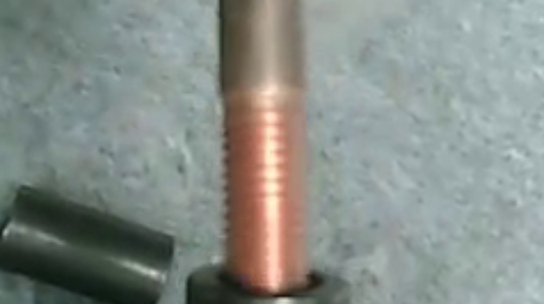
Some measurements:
[request] From the image, estimate how long the spare sleeve really is. Roughly is fine.
[reply] Approximately 0.03 m.
[request] What's the spare sleeve's width? Roughly is fine.
[reply] Approximately 0.02 m.
